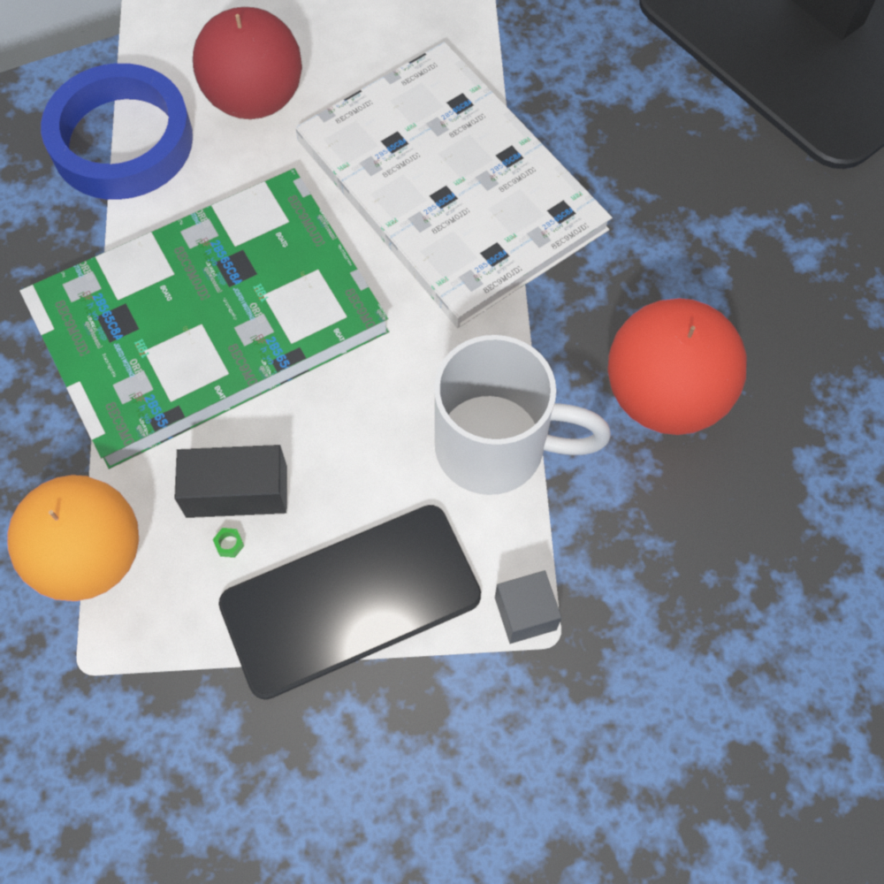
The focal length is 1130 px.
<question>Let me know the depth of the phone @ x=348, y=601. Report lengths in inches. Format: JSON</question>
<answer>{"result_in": 26.4}</answer>
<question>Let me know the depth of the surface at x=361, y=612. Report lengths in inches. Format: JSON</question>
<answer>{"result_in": 26.3}</answer>
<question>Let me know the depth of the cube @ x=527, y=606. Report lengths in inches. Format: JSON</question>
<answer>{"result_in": 25.5}</answer>
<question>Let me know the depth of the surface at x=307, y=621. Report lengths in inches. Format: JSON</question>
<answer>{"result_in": 26.2}</answer>
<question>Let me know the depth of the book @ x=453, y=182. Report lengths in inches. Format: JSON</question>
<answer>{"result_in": 30.8}</answer>
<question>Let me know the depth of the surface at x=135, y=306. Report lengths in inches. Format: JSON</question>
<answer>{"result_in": 29.0}</answer>
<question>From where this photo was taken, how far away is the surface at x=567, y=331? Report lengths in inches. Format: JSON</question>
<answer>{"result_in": 29.6}</answer>
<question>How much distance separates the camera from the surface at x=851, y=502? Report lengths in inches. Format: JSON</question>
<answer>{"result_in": 27.8}</answer>
